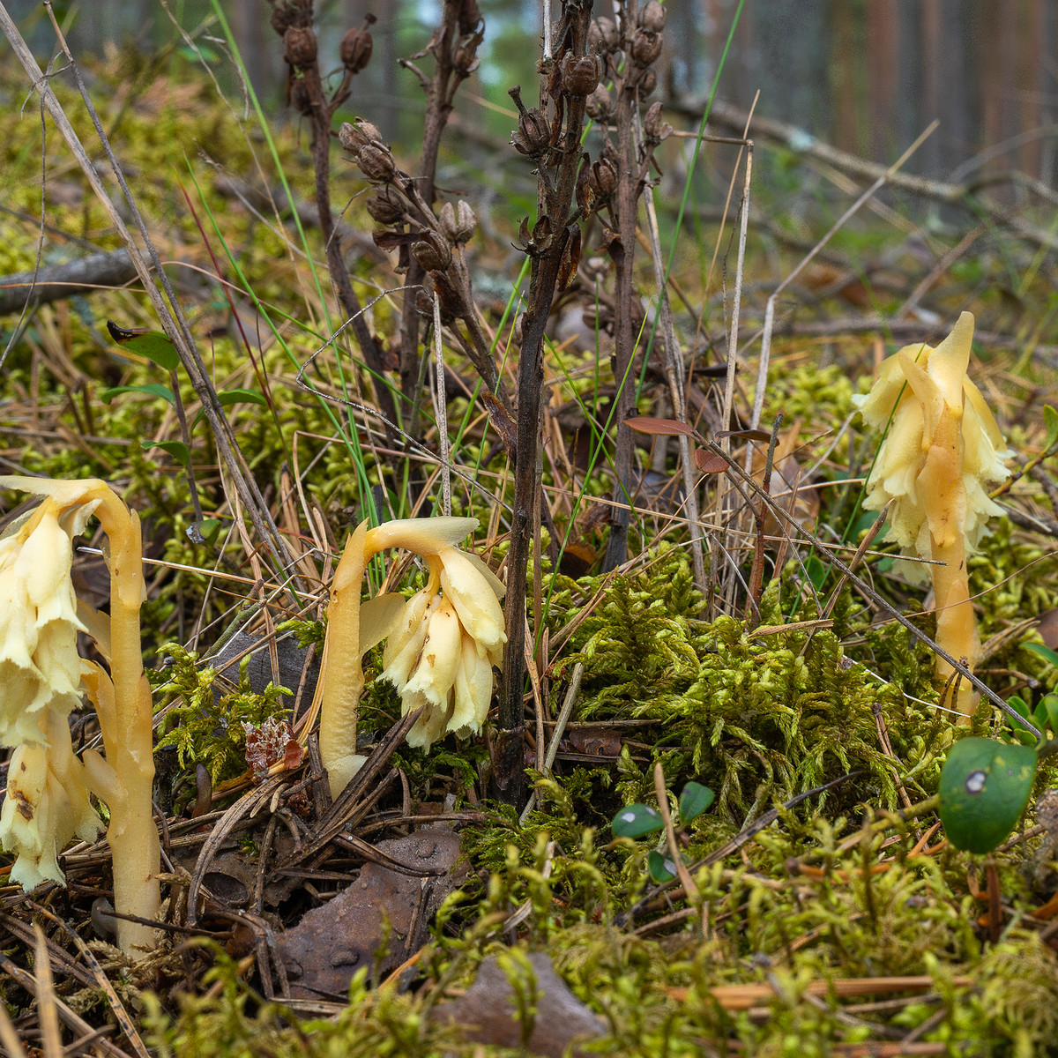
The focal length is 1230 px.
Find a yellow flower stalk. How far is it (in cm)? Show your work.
Position in the image: (936, 477)
Opposite edges: (924, 347), (964, 718)
Apparent size = √((964 − 924)² + (718 − 347)²) = 373 px
Actual size ≈ 8.8 cm
Distance from the camera = focal length × actual size ÷ apparent size = 1230 × 8.8 ÷ 373 = 29.0 cm
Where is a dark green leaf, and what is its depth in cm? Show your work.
Position in the image: (984, 792)
Opposite edges: (962, 848), (1004, 742)
Apparent size = √((1004 − 962)² + (848 − 742)²) = 114 px
Actual size ≈ 2.1 cm
Distance from the camera = focal length × actual size ÷ apparent size = 1230 × 2.1 ÷ 114 = 22.7 cm
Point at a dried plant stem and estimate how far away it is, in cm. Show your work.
Position in the image: (623, 313)
Opposite edges: (614, 567), (628, 0)
Apparent size = √((628 − 614)² + (567 − 0)²) = 567 px
Actual size ≈ 15.0 cm
Distance from the camera = focal length × actual size ÷ apparent size = 1230 × 15.0 ÷ 567 = 32.5 cm
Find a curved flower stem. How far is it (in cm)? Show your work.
Position in the image: (126, 729)
Opposite edges: (100, 481), (136, 948)
Apparent size = √((136 − 100)² + (948 − 481)²) = 468 px
Actual size ≈ 9.4 cm
Distance from the camera = focal length × actual size ÷ apparent size = 1230 × 9.4 ÷ 468 = 24.7 cm
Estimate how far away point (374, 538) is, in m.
0.256
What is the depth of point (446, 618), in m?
0.255
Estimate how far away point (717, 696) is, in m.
0.275
